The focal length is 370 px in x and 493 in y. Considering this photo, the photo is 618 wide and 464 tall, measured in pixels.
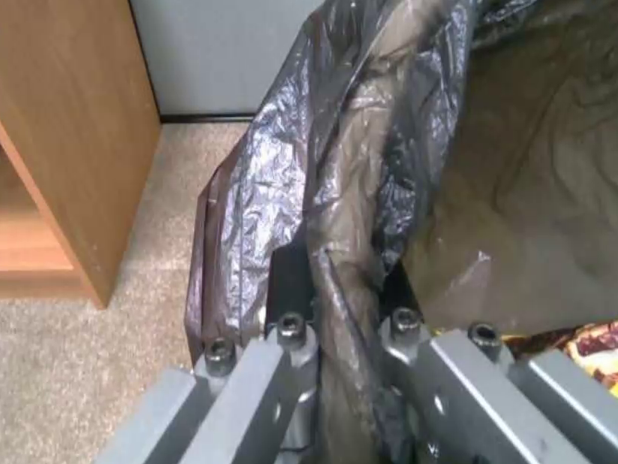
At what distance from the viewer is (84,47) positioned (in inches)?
18.14

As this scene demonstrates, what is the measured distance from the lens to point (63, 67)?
1.384ft

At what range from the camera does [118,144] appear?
54.7 cm

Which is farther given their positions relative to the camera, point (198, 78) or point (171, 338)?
point (198, 78)

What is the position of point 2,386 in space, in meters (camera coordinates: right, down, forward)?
(-0.403, 0.153, 0.466)

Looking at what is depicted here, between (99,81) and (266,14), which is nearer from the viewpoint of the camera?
(99,81)

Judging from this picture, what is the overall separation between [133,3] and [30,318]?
39.8 cm

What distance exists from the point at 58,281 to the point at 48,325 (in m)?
0.05

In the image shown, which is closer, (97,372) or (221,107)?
(97,372)

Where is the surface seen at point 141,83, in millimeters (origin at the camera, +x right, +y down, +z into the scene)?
(-291, -193, 622)

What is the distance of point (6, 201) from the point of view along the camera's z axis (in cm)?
53.3

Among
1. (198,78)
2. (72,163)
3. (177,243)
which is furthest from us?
(198,78)

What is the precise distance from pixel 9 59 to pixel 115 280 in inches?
10.62

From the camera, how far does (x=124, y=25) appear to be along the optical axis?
1.846 ft

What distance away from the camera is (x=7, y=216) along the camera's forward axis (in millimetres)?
518

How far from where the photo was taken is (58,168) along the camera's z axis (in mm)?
419

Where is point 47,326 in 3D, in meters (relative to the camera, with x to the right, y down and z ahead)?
(-0.374, 0.101, 0.510)

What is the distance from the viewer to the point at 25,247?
1.616ft

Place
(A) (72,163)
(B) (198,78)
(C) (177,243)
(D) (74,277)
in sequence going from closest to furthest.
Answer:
(A) (72,163) → (D) (74,277) → (C) (177,243) → (B) (198,78)

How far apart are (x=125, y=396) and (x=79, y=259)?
145 millimetres

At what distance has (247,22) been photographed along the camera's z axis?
0.61 meters

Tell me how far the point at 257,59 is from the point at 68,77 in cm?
31.2

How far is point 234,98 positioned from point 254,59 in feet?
0.26
